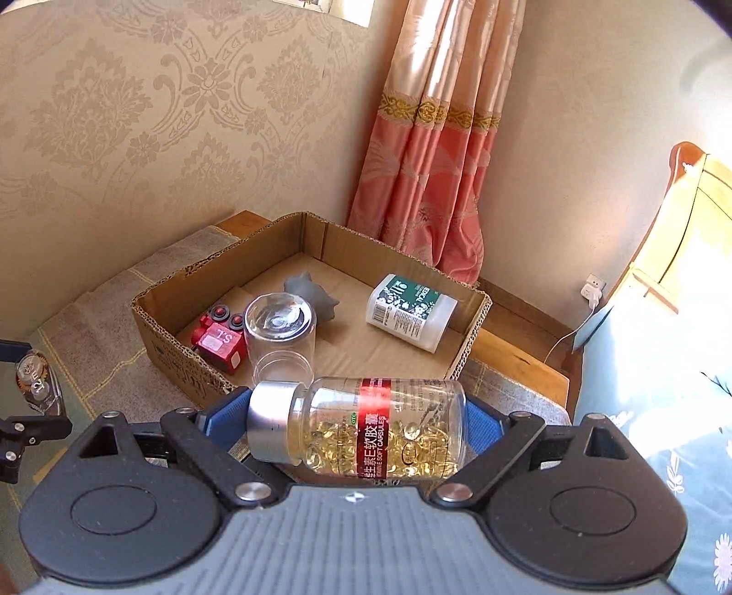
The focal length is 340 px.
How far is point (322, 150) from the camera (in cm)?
66.9
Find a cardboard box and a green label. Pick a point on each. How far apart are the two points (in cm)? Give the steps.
Cardboard box: at (349, 263), depth: about 41.8 cm
Green label: at (402, 294), depth: about 34.7 cm
Gap in the image plane: about 7.0 cm
Depth gap = 41.8 - 34.7 = 7.1 cm
Total distance = sqrt(gap in the image plane^2 + depth gap^2) = sqrt(7.0^2 + 7.1^2) = 10.0 cm
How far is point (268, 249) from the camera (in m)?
0.387
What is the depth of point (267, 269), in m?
0.404
